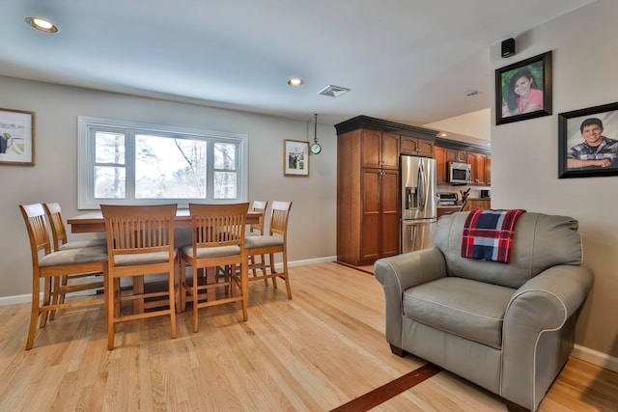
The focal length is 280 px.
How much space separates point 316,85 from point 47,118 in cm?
283

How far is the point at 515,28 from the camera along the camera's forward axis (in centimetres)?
204

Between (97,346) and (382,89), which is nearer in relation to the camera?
(97,346)

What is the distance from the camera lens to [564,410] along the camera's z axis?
4.62 ft

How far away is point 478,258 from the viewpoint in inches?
77.1

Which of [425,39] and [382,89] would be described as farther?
[382,89]

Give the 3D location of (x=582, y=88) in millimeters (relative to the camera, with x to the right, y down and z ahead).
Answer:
(1789, -770, 1851)

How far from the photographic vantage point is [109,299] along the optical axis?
6.66 ft

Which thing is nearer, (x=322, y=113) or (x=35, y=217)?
(x=35, y=217)

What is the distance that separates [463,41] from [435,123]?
2780mm

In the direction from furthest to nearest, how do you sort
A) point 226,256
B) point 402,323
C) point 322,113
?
1. point 322,113
2. point 226,256
3. point 402,323

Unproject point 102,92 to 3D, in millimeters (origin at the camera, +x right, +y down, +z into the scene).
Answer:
(-2324, -1284, 3191)

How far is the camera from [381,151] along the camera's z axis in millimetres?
4480

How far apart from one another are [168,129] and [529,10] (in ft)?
11.9

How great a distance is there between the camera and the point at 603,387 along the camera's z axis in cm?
158

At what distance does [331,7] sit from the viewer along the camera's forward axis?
181 cm

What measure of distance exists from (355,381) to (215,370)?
867 millimetres

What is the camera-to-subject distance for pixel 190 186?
146 inches

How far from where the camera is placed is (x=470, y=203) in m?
5.63

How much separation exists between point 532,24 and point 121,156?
4.08 metres

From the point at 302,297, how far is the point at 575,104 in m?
2.74

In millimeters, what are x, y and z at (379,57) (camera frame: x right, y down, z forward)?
(611, -1281, 2439)

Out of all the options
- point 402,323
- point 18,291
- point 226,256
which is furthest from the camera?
point 18,291
